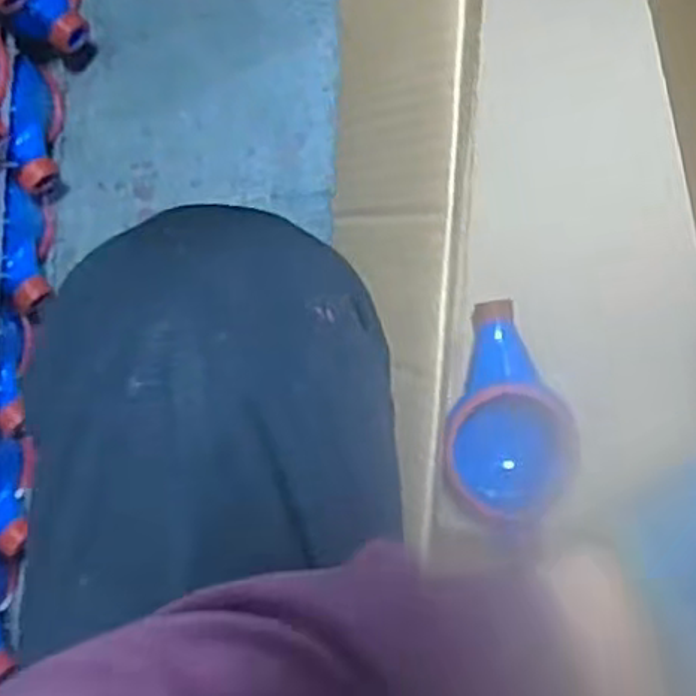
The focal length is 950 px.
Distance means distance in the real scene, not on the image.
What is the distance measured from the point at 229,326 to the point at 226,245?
3.1 centimetres

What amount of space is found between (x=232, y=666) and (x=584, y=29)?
19.40 inches

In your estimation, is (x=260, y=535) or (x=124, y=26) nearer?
(x=260, y=535)

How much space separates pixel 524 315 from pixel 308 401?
31.6cm

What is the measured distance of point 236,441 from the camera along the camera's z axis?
1.097 feet

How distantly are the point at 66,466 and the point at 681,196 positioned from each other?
0.43 m

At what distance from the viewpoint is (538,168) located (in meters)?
0.62

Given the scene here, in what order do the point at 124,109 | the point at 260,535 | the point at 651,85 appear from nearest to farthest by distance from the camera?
the point at 260,535, the point at 651,85, the point at 124,109

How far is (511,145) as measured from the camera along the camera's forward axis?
62.4cm

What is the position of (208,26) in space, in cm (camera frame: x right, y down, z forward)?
(-9.7, -22.4, 64.9)

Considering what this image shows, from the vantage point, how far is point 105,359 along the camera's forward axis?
0.34 meters

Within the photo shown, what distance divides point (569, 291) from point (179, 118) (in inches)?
11.66

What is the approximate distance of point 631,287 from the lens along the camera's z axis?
0.62 metres

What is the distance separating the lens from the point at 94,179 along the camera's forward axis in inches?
26.70

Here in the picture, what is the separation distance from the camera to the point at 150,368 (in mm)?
335

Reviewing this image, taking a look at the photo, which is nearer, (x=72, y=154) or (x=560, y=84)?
(x=560, y=84)

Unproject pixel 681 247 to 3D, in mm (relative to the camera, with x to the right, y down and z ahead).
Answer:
(218, -66, 611)

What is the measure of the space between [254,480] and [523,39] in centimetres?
40.2

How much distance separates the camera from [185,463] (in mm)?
331

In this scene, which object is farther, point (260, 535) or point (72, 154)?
point (72, 154)

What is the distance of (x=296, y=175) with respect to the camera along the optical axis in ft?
2.17

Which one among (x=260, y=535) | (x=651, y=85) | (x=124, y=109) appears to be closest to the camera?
(x=260, y=535)

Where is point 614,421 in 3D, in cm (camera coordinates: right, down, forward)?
(17.6, 4.8, 63.0)
